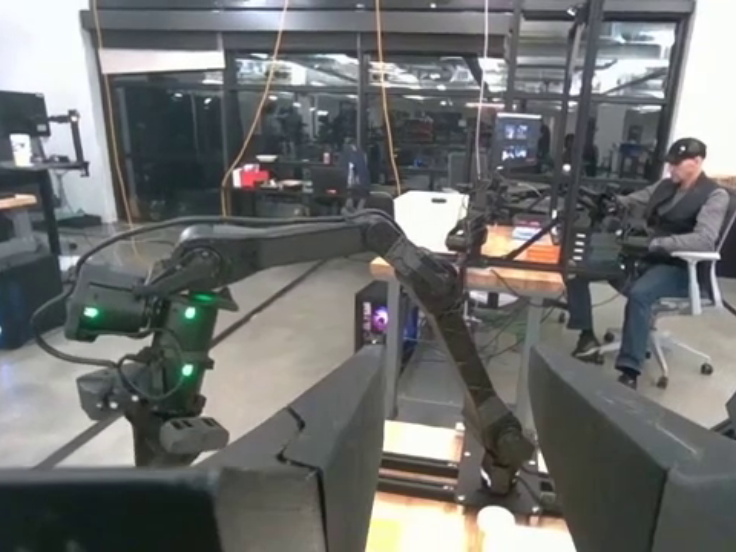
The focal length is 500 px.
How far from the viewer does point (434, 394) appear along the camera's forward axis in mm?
2659

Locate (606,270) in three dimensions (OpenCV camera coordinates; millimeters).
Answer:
(1060, -24, 2109)

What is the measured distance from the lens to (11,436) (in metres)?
2.476

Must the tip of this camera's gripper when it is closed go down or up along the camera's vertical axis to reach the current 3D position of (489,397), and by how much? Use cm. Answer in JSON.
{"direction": "down", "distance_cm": 14.9}

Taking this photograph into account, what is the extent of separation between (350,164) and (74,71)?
2870 mm

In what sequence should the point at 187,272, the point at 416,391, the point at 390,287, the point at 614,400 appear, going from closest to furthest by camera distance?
the point at 614,400 < the point at 187,272 < the point at 390,287 < the point at 416,391

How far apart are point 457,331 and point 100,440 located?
93.26 inches

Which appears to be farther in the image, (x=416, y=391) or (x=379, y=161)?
(x=379, y=161)

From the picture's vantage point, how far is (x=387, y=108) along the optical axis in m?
4.829

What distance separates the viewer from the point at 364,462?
3.16 inches

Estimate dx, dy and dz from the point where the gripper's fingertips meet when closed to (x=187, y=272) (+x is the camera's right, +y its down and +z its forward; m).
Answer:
(-0.195, -0.024, 0.394)

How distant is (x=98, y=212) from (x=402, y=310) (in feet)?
14.333

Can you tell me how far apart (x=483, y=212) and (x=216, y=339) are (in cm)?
226.2

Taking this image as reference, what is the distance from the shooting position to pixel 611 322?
328.6cm

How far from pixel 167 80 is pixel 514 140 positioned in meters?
3.786

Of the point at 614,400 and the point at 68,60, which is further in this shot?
the point at 68,60

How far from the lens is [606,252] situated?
7.315ft

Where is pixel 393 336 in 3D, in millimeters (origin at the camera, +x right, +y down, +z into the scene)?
(125, 290, 2377)

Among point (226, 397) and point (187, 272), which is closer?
point (187, 272)

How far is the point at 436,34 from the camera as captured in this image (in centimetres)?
452.5

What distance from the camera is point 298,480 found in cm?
5.3

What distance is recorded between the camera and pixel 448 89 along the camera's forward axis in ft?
15.221

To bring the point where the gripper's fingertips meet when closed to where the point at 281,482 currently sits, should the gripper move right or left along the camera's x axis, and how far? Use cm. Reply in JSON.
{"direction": "left", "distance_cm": 2.9}

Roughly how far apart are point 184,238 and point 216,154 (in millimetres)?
5211

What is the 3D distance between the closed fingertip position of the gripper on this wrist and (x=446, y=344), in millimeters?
539

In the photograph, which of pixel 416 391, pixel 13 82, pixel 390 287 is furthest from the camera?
pixel 13 82

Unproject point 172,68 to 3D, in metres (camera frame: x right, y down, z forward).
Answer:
(-1.961, -2.101, 5.232)
